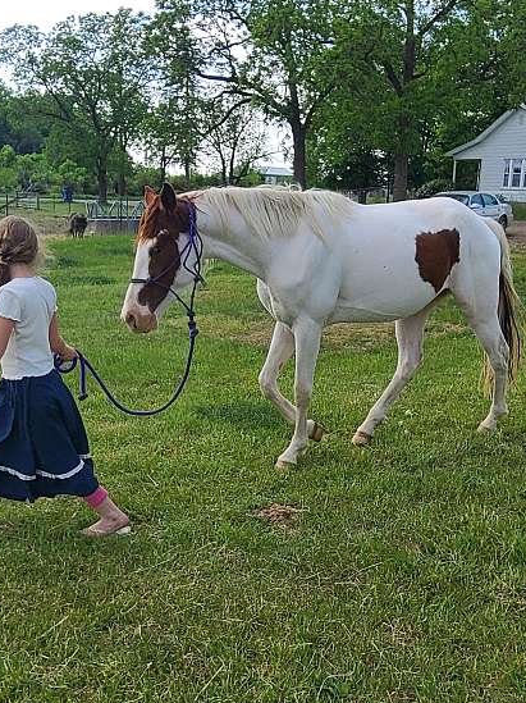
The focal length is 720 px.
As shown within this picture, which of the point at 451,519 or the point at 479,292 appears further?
the point at 479,292

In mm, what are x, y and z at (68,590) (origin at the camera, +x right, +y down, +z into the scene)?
(-842, 1037, 3173)

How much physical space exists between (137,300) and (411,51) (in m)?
15.9

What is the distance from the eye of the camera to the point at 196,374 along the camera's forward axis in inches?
274

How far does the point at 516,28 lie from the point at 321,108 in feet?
18.8

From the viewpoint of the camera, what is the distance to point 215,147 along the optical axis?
25.2m

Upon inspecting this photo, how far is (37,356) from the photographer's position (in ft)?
11.3

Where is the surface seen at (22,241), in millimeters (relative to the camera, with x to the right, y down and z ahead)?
(-1134, -521, 3429)

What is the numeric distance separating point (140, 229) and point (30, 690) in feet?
8.15

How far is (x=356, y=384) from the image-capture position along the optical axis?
6533 millimetres

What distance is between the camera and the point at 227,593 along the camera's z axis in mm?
3158

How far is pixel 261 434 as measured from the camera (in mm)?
5152

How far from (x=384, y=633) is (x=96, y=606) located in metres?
1.19

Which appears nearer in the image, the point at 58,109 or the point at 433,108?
the point at 433,108

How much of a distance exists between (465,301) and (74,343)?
4732 millimetres

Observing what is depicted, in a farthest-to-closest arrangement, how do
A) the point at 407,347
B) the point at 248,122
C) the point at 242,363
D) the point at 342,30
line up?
1. the point at 248,122
2. the point at 342,30
3. the point at 242,363
4. the point at 407,347

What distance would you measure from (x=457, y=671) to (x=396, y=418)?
299 centimetres

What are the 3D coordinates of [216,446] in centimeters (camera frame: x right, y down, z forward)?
(-31, 64, 492)

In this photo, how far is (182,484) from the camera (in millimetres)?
4288

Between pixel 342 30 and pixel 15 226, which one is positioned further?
pixel 342 30

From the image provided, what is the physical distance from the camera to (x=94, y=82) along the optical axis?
3668cm

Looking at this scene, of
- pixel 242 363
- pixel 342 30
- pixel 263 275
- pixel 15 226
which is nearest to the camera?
pixel 15 226

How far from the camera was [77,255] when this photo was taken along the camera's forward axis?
18.1m
